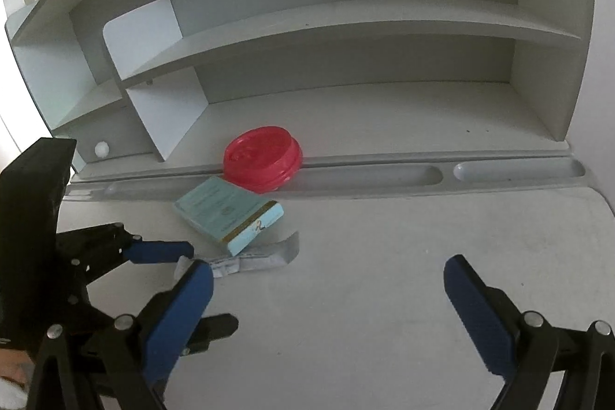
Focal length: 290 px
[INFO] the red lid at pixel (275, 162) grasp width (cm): 7.5
